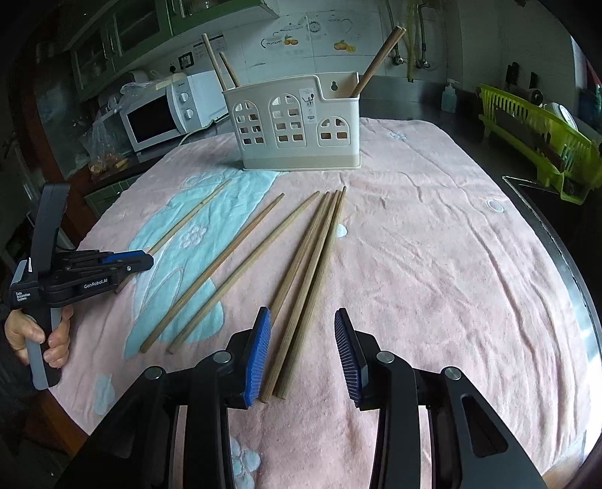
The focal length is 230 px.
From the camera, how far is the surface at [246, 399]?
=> 6.1 cm.
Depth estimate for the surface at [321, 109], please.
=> 27.1 cm.
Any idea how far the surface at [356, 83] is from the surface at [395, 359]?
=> 34.4 cm.
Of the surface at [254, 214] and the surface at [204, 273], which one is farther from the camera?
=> The surface at [254, 214].
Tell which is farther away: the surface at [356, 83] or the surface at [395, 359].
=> The surface at [356, 83].
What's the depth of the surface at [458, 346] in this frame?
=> 12.9 cm.
